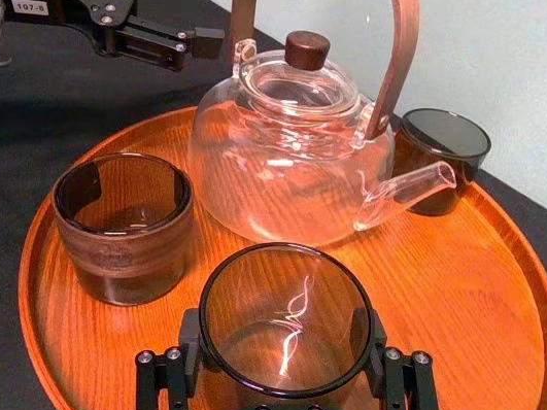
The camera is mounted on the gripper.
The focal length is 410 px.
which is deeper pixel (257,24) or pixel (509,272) pixel (257,24)
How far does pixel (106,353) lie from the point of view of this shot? approximately 203 mm
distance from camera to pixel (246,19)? approximately 274 mm
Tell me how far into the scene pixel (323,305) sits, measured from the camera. approximately 191 mm
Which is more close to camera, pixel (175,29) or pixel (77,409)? pixel (77,409)
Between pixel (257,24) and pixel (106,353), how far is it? approximately 567 mm
